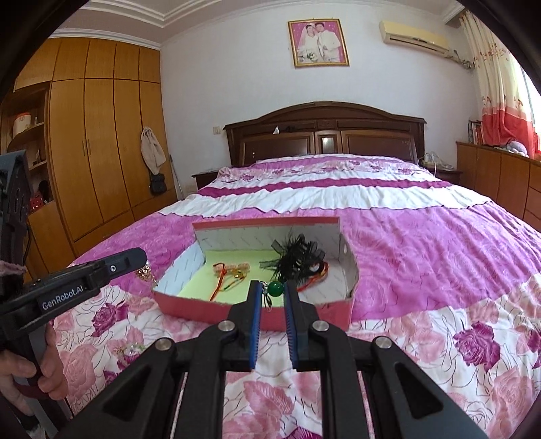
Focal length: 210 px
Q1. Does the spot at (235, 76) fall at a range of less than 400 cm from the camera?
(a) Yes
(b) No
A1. a

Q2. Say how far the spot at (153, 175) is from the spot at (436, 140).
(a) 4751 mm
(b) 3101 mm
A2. b

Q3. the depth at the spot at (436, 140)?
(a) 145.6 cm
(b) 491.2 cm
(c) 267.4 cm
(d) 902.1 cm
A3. a

